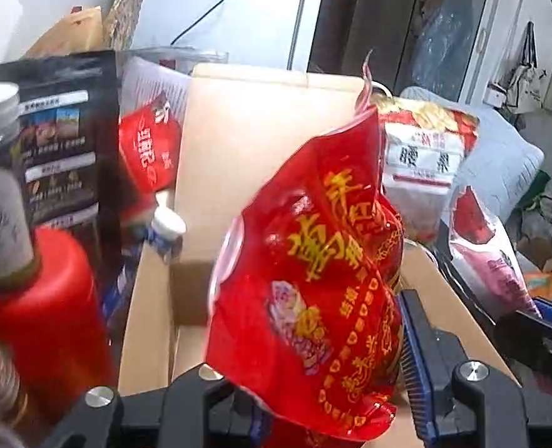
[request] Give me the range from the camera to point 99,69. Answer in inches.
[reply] 11.4 in.
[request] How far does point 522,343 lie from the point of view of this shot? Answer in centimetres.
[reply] 11.6 cm.
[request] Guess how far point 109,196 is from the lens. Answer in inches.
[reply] 13.4 in.
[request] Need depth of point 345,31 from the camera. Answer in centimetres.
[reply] 347.0 cm.
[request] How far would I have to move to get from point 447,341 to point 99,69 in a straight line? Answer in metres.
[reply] 0.327 m.
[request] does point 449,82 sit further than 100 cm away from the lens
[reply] Yes.
